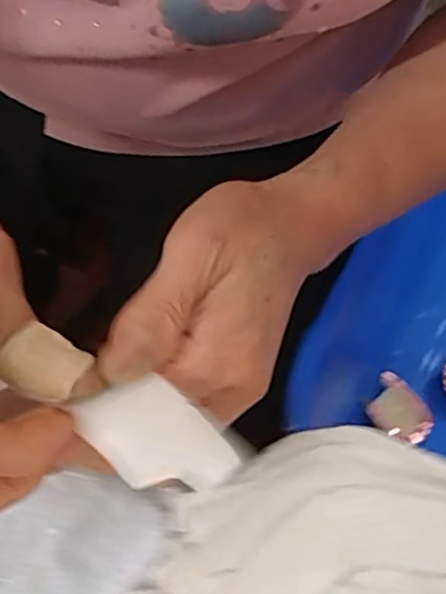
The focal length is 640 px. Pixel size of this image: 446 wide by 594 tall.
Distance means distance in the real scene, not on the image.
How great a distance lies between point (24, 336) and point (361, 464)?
16.4 centimetres

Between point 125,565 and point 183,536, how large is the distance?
0.029 m

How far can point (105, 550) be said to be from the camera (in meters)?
0.266

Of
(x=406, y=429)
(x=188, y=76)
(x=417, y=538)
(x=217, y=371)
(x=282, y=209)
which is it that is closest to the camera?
(x=217, y=371)

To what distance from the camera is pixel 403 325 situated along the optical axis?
55.2 centimetres

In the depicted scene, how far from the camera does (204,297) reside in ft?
0.692

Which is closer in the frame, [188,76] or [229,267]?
[229,267]

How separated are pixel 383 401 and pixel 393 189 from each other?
0.980 feet

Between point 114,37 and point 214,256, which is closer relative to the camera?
point 214,256

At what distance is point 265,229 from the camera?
0.221 meters

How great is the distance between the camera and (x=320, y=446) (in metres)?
0.282

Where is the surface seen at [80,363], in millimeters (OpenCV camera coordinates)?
(-43, 20, 192)

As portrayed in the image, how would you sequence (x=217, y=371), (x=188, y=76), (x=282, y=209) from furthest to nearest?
1. (x=188, y=76)
2. (x=282, y=209)
3. (x=217, y=371)

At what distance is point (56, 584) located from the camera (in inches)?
10.38

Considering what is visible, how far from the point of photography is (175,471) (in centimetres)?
16.9

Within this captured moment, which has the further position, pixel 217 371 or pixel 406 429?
pixel 406 429

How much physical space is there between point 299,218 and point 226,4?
88 millimetres

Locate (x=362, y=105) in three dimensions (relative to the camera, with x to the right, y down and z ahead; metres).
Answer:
(0.063, -0.087, 0.298)

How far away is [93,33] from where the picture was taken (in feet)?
0.918

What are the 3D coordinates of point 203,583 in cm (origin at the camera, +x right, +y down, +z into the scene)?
(-0.8, 11.1, 24.4)

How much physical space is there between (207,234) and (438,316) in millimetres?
403

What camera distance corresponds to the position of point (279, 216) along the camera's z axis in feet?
0.748

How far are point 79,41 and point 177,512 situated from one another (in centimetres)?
21.0
